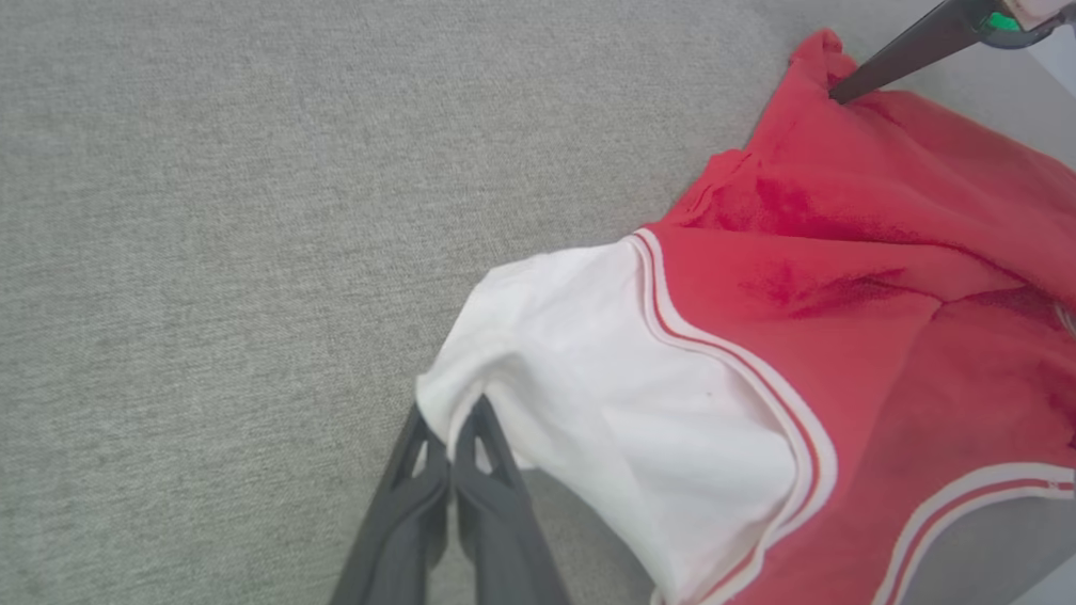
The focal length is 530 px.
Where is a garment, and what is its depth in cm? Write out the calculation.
Location: (904, 279)
Edges: (682, 196), (935, 537)
Size in the image = √((935 - 682)² + (537 - 196)²) = 425 px
Physical size ≈ 16.6 cm
Depth = focal length × physical size / size in the image = 530 × 16.6 / 425 = 20.7 cm
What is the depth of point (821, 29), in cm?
31.5
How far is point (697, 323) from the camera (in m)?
0.174
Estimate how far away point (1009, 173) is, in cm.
28.7
